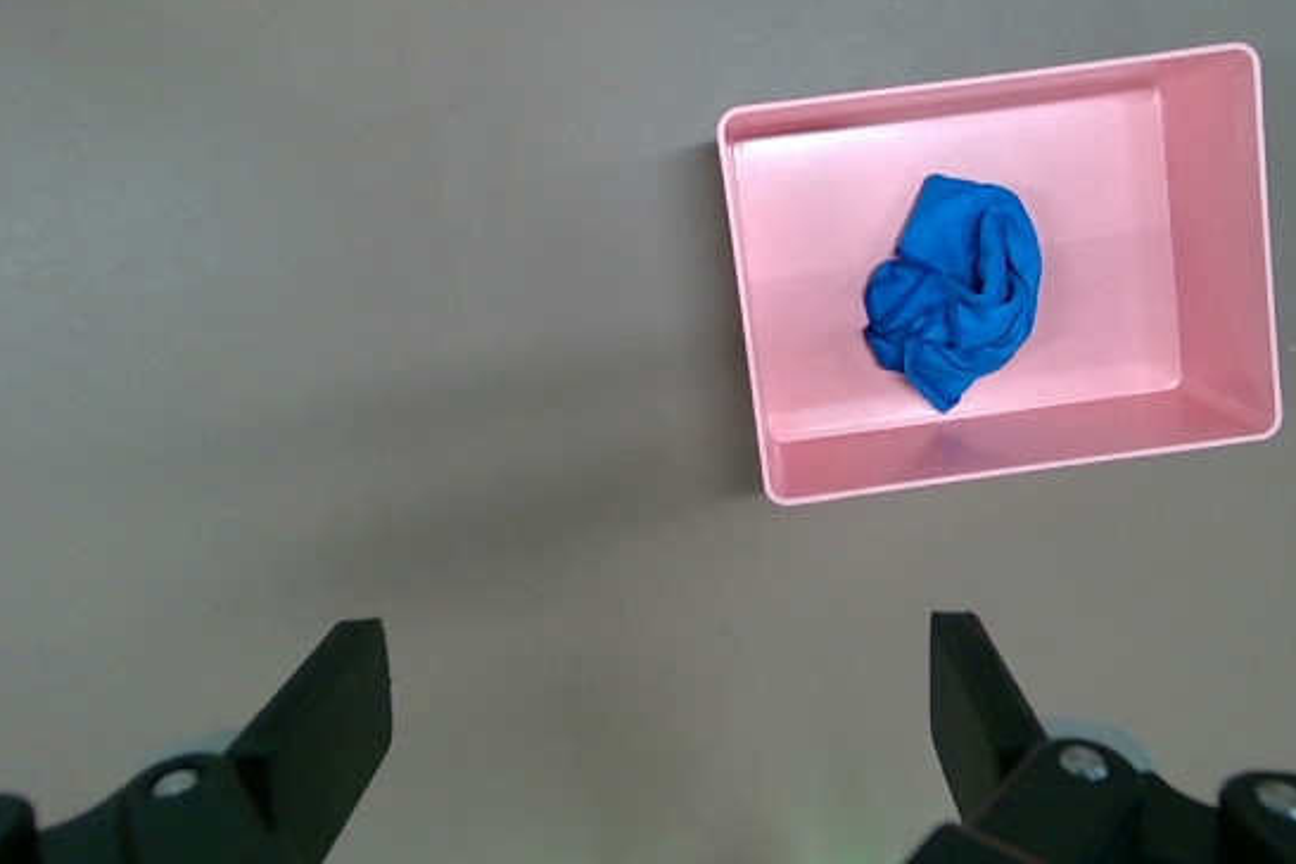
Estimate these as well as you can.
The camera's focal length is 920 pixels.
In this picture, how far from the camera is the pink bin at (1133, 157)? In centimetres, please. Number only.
63.7
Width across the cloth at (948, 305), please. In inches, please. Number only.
4.0
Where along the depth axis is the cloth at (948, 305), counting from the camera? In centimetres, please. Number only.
60.5
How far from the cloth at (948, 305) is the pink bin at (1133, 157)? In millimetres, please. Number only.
175
